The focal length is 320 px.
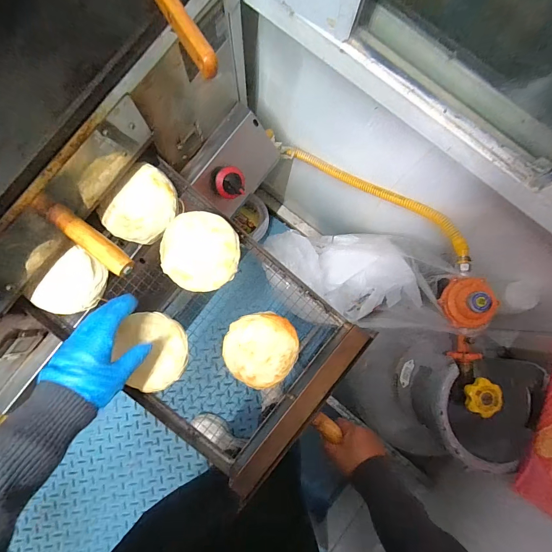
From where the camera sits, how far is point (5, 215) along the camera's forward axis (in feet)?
1.08

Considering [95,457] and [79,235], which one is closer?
[79,235]

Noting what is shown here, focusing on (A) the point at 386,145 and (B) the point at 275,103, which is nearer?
(A) the point at 386,145

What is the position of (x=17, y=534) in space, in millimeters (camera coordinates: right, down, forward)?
(-828, 830, 1000)

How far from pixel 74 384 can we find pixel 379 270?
56.5 cm

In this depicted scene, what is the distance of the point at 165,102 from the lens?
17.35 inches

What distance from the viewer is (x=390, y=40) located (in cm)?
42.5

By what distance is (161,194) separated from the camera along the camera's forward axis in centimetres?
48.2

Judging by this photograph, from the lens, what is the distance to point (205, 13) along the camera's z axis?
1.364 ft

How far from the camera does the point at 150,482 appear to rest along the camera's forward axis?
3.440ft

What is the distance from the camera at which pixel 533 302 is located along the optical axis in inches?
22.94

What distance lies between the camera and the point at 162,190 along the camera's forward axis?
48.5 cm

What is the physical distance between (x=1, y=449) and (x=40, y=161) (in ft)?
0.88

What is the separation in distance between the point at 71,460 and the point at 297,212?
1.12m

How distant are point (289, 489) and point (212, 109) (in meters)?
0.63

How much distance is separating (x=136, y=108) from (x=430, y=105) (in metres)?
0.35

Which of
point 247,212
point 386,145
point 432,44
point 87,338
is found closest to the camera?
point 87,338

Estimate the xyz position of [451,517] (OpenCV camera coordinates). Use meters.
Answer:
(0.389, 0.539, 0.691)

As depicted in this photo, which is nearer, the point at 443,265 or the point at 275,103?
the point at 443,265

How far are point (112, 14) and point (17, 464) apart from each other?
480 mm

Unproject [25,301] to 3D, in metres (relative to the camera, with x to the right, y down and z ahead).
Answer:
(-0.335, 0.036, 0.434)

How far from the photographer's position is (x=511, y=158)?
1.291 ft

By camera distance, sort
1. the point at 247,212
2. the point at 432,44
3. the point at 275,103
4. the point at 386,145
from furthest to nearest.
1. the point at 247,212
2. the point at 275,103
3. the point at 386,145
4. the point at 432,44
